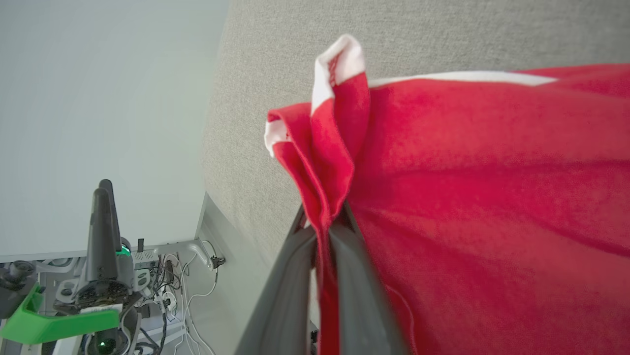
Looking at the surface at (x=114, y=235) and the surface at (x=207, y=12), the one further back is the surface at (x=207, y=12).
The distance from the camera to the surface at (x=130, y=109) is 86.5 cm.
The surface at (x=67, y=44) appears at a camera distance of 67.3 cm.
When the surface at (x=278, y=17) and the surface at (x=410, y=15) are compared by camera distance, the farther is the surface at (x=278, y=17).
